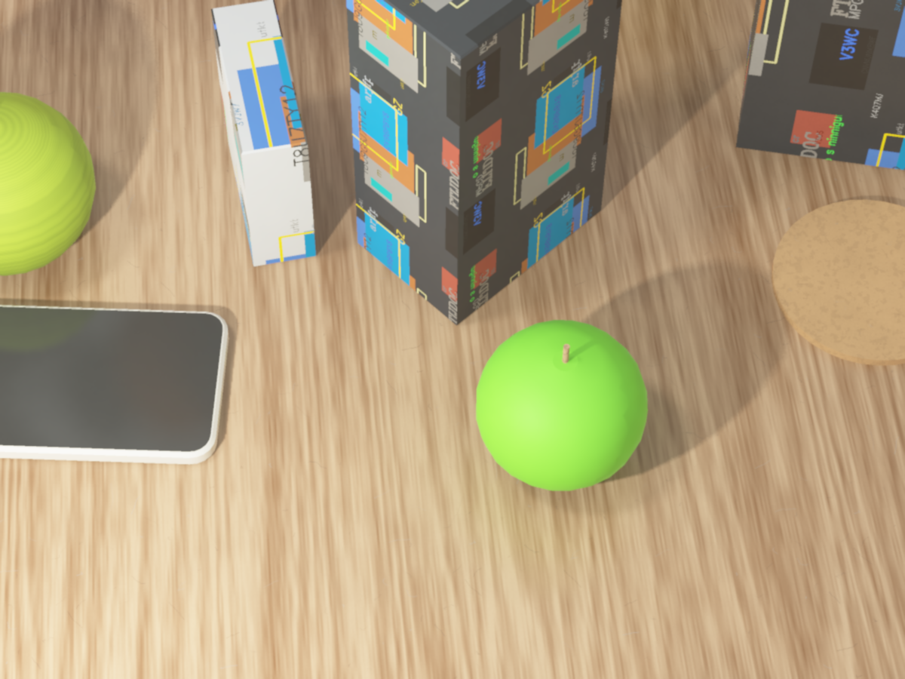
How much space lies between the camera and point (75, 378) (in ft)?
3.10

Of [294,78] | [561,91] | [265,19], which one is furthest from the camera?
[294,78]

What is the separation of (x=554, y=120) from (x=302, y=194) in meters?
0.12

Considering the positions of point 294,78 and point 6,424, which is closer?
point 6,424

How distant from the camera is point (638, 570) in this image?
2.957 feet

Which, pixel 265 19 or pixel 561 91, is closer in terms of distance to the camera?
pixel 561 91

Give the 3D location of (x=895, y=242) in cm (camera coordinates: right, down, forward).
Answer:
(20.0, -4.4, 99.3)

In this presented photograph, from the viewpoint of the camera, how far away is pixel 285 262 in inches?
38.96

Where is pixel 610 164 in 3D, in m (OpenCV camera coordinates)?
(0.073, -0.081, 1.023)

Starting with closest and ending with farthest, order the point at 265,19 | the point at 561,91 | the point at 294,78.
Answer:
the point at 561,91 → the point at 265,19 → the point at 294,78

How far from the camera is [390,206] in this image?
3.109ft

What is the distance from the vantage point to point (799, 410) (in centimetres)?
94.6

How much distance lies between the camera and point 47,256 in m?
0.96

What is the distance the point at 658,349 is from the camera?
0.96 m

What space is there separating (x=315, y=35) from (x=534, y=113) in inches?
8.05

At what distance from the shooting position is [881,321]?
96.8 centimetres

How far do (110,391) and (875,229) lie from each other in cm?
35.0

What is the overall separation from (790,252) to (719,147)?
0.07 meters

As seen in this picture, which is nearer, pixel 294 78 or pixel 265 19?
pixel 265 19

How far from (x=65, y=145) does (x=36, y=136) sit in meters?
0.01

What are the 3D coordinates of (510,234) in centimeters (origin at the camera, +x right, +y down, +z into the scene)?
(2.5, -4.5, 95.2)

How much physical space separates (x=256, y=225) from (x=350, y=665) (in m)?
0.20

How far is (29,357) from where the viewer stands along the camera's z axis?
3.114 feet
